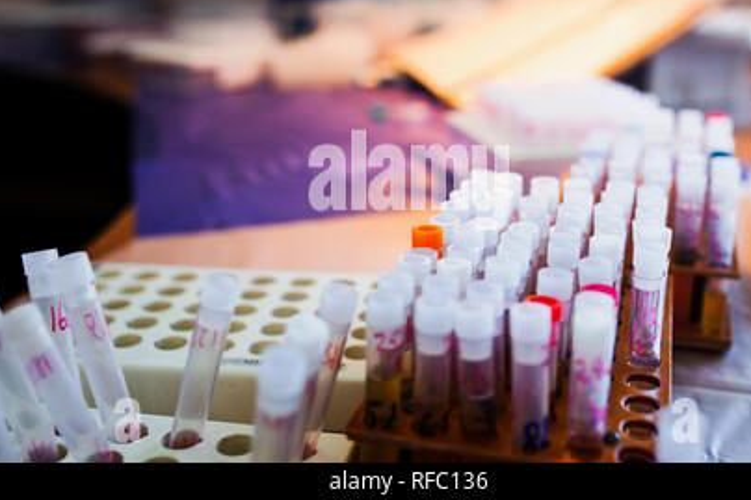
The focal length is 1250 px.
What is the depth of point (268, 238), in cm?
89.6
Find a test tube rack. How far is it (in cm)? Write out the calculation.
Location: (621, 415)
Opposite edges: (368, 456), (670, 385)
Size in pixels = sqrt((670 - 368)**2 + (456 - 385)**2) = 310 px
Actual size ~ 13.3 cm
Distance from the camera = focal length * actual size / size in pixels = 1250 * 13.3 / 310 = 53.6 cm
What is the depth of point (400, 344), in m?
0.531
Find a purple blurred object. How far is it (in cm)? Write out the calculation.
Location: (257, 147)
Opposite edges: (134, 173), (443, 114)
Size in pixels = sqrt((443 - 134)**2 + (173 - 114)**2) = 315 px
Actual size ~ 26.9 cm
Distance from the camera = focal length * actual size / size in pixels = 1250 * 26.9 / 315 = 106.7 cm
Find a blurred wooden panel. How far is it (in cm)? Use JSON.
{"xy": [508, 32], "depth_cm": 129.5}
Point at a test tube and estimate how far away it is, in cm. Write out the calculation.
Location: (95, 344)
Opposite edges: (67, 255), (125, 441)
Size in pixels = sqrt((125 - 67)**2 + (441 - 255)**2) = 195 px
Actual size ~ 8.8 cm
Distance from the camera = focal length * actual size / size in pixels = 1250 * 8.8 / 195 = 56.4 cm
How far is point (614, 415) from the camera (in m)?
0.554
